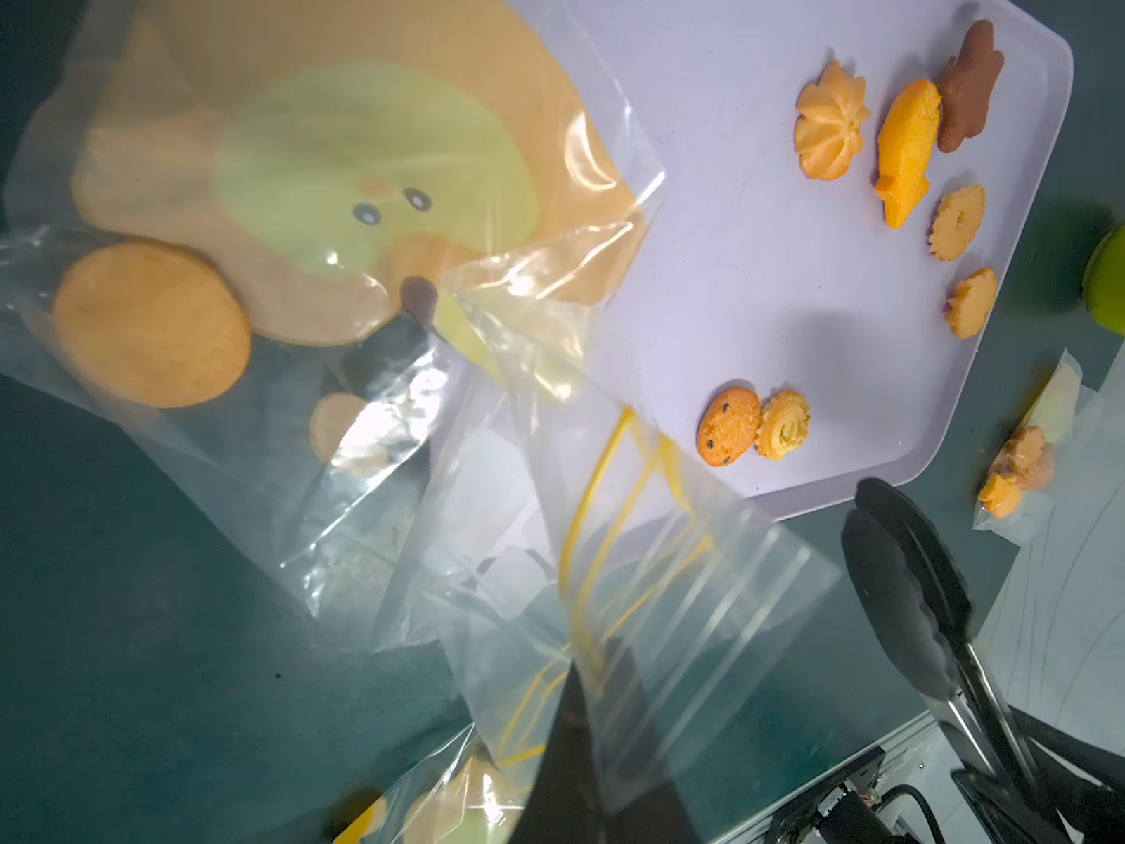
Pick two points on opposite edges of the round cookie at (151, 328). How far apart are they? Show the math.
True size ≈ 4.5 cm
Edge pixels: (133, 401), (172, 247)
Size in pixels = √((172 - 133)² + (401 - 247)²) = 159 px
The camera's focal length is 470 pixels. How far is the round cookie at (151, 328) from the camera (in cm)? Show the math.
Depth = focal length · true size / size in pixels = 470 · 4.5 / 159 = 13.3 cm
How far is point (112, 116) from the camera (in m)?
0.112
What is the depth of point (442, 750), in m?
0.244
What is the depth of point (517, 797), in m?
0.268
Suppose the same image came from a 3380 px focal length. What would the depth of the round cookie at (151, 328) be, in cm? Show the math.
Depth = focal length · true size / size in pixels = 3380 · 4.5 / 159 = 95.7 cm
